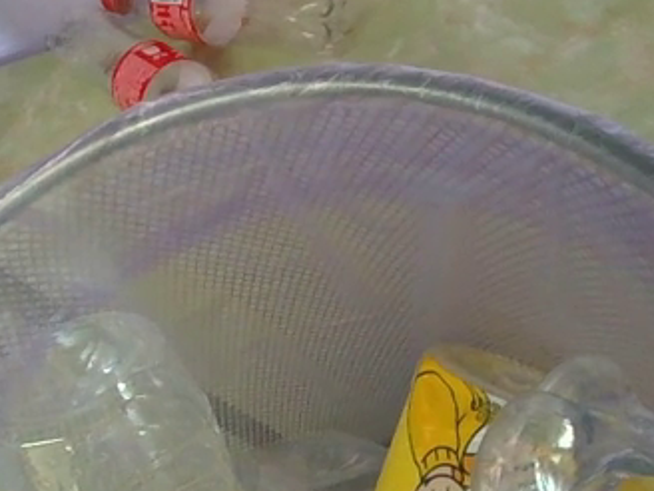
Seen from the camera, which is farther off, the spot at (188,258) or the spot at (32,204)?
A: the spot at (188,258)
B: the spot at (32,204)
A

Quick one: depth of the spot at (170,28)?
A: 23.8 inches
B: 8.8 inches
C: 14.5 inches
A

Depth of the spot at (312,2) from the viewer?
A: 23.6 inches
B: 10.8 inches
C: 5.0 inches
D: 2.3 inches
A

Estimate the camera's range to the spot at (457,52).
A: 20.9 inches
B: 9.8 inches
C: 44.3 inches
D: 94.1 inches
A

